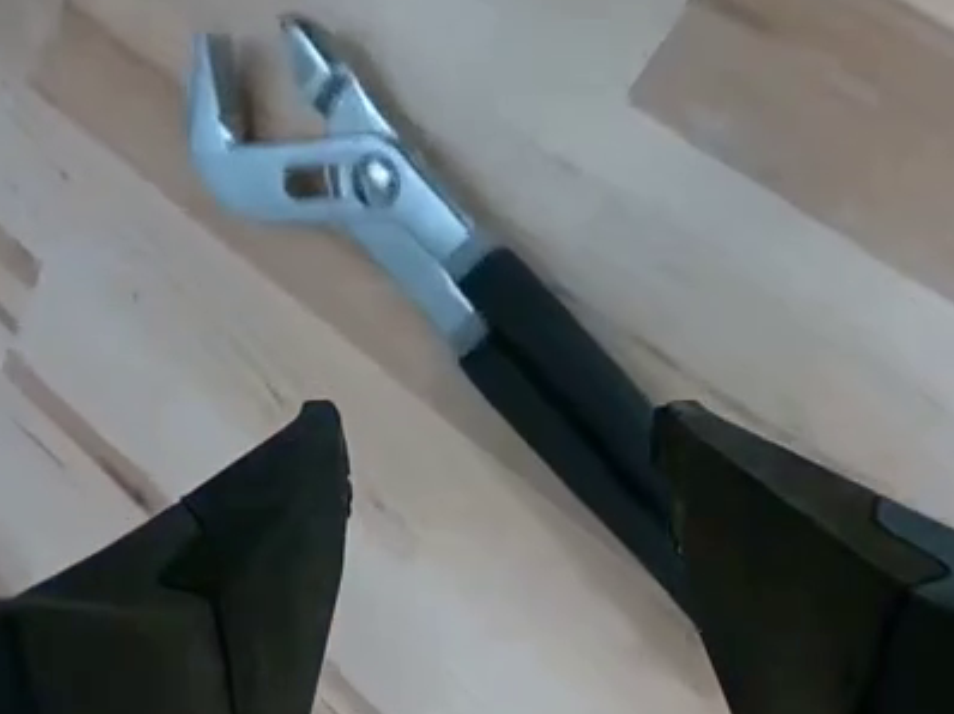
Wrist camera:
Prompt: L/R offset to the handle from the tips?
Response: 0.018m to the right.

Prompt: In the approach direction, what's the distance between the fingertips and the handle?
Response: 0.061m along the approach axis.

